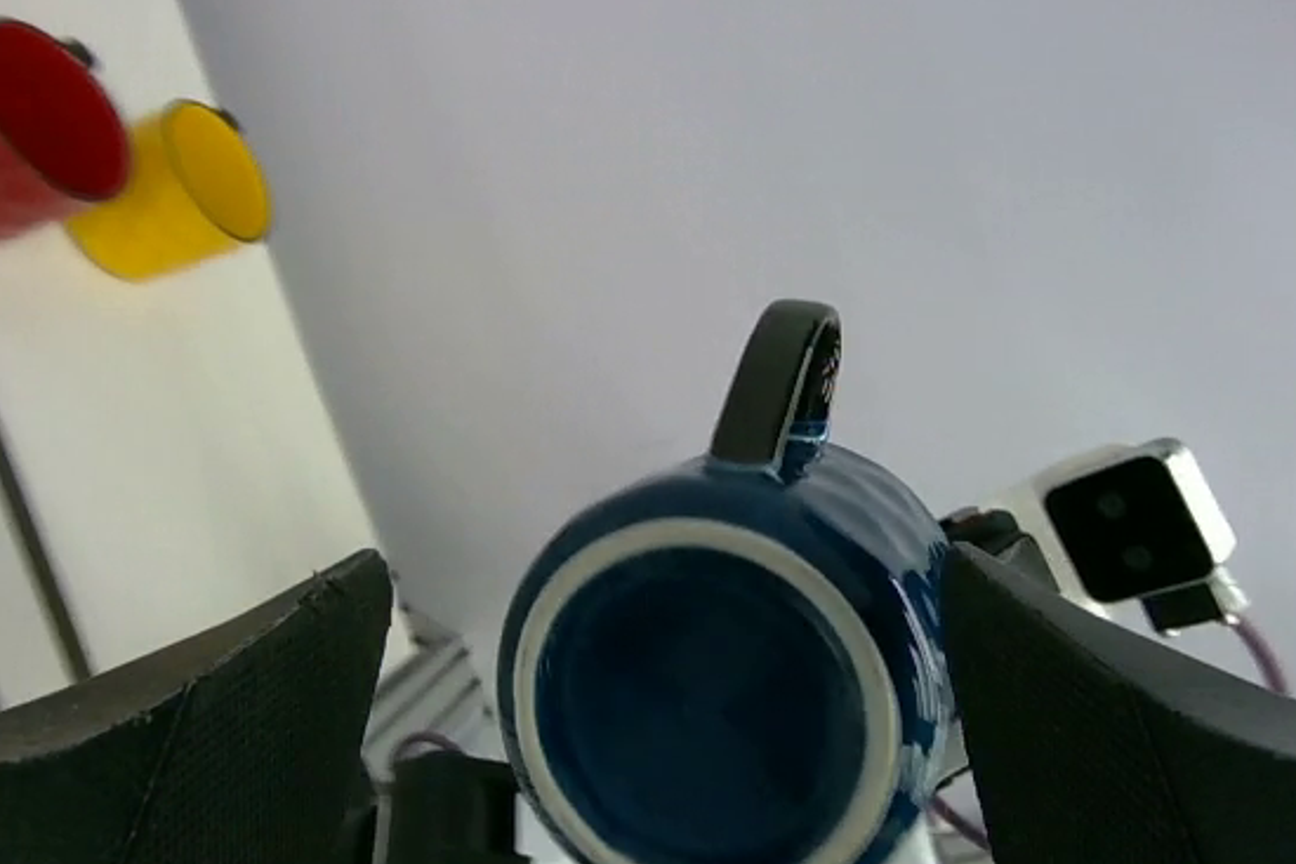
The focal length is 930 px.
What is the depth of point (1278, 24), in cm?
64.2
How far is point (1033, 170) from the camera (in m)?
0.69
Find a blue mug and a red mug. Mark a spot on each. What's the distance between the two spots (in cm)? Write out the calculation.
Blue mug: at (724, 693), depth ≈ 15.8 cm
Red mug: at (27, 128), depth ≈ 46.8 cm
Gap across the image ≈ 39.7 cm
Depth gap = 46.8 - 15.8 = 31.0 cm
Straight-line distance = sqrt(gap across the image^2 + depth gap^2) = sqrt(39.7^2 + 31.0^2) = 50.4 cm
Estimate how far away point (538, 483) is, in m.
0.80
